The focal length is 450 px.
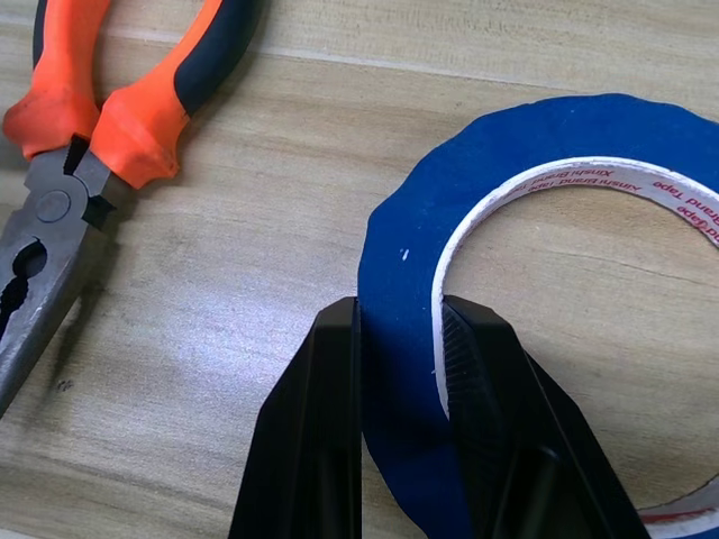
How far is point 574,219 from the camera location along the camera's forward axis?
0.378 ft

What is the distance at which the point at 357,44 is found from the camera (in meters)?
0.13

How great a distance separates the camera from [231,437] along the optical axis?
0.10 meters

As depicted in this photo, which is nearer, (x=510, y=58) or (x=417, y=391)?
(x=417, y=391)

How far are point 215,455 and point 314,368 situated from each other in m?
0.05

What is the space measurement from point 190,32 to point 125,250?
0.06 m

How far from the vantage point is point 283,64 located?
0.434 feet

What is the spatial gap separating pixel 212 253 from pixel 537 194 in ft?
0.29

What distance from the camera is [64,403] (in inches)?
4.19

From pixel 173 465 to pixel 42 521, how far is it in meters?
0.03

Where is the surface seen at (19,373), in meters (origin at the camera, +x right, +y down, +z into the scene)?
(-0.076, 0.024, 0.098)

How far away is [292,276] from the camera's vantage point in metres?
0.11

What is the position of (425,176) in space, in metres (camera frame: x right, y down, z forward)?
(0.016, -0.022, 0.105)

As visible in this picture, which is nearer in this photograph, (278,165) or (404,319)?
(404,319)

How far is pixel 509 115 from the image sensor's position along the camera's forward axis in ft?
0.35

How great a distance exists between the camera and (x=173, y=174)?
0.12 metres

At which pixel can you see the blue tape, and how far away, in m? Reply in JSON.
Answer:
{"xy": [538, 293], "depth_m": 0.110}
